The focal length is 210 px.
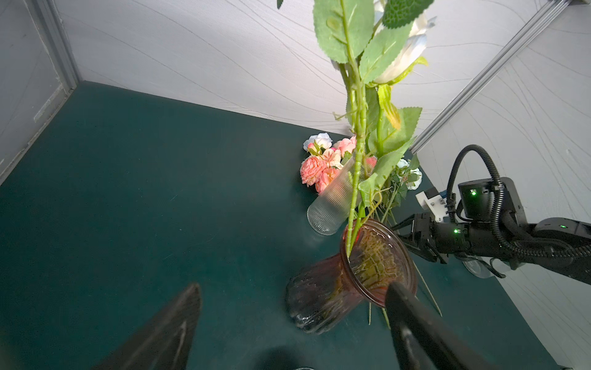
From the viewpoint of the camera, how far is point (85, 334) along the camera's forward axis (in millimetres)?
269

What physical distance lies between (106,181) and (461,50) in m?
0.981

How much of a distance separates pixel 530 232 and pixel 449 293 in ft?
0.853

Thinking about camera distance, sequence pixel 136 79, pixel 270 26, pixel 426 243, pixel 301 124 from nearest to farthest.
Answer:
pixel 426 243, pixel 270 26, pixel 136 79, pixel 301 124

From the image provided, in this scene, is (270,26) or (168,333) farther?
(270,26)

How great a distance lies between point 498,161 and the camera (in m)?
0.669

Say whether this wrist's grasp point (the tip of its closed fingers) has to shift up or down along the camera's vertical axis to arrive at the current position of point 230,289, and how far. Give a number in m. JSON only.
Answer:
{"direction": "down", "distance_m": 0.126}

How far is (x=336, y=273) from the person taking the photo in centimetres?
26.1

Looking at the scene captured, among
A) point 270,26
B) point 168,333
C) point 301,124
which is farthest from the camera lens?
point 301,124

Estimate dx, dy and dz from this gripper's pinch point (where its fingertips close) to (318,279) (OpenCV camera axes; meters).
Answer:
(0.037, 0.082, 0.201)

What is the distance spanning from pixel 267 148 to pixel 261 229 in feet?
0.780

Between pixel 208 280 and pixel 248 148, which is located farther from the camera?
pixel 248 148

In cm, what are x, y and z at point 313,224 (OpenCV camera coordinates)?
(4.9, 9.7, 48.5)

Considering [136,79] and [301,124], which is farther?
[301,124]

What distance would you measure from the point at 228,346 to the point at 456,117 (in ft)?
3.217

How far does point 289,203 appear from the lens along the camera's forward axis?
0.507 meters

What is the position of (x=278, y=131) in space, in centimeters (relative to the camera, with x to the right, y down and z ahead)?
(-4.4, -14.4, 66.0)

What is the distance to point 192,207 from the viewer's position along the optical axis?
418 mm

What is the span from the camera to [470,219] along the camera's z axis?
396mm

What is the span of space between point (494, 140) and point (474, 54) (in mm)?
268

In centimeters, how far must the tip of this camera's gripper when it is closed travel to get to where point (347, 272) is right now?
14.2

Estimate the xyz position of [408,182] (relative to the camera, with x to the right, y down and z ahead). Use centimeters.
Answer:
(34.8, 0.8, 62.1)

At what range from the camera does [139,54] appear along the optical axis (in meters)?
0.500

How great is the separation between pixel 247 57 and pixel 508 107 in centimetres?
81.7

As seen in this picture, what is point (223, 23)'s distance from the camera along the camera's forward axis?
477mm

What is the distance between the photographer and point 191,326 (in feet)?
0.286

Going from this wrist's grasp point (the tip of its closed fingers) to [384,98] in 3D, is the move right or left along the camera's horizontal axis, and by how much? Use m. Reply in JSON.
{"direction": "right", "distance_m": 0.075}
